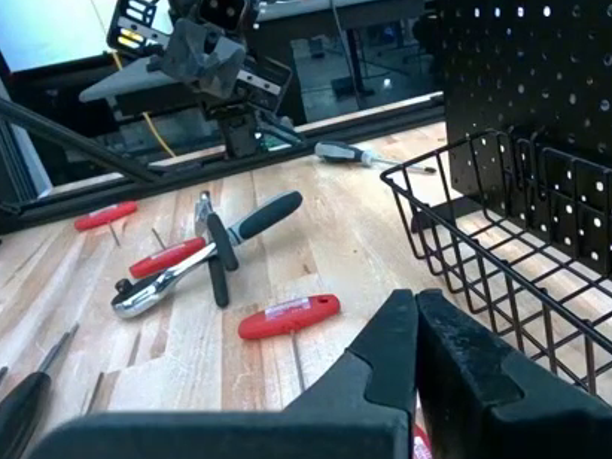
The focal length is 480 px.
From the camera, how far is the point at (478, 412)?

6 centimeters

The point at (457, 310) and the point at (246, 61): which of them is farther from the lens?

the point at (246, 61)

what is distance of the point at (85, 352) to the camera

42 centimeters

distance camera the point at (21, 359)

43 centimeters

Compute the depth of the point at (96, 300) in camera coordinates.

49 centimeters

Can you tell how far the point at (88, 78) is from the camera?

297 centimeters

